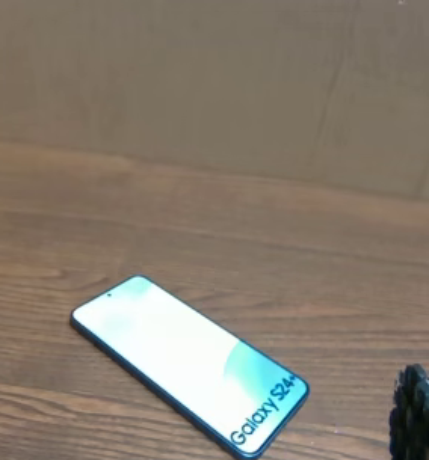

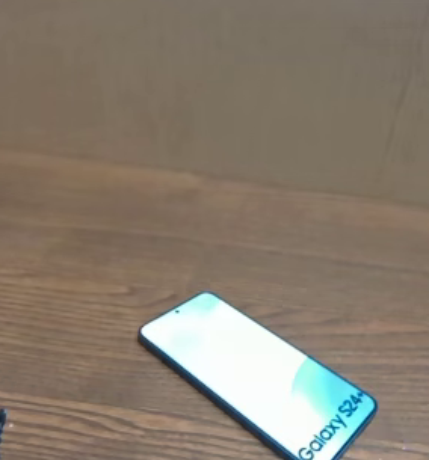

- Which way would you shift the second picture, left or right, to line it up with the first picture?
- left
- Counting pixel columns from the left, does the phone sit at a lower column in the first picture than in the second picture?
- yes
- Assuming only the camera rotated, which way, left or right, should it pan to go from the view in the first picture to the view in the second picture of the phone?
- left
